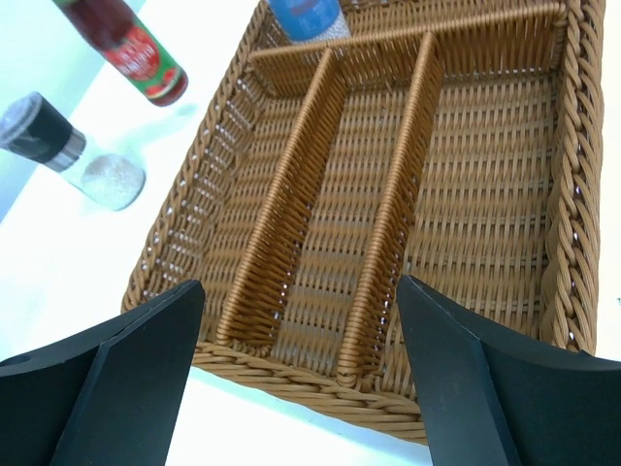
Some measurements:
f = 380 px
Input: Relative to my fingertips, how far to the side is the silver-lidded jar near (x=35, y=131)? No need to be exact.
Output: Left by 0.25 m.
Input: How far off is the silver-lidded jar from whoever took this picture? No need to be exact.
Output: 0.35 m.
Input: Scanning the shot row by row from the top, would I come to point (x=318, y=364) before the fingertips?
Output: No.
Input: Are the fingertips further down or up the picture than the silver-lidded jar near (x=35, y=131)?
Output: Down.
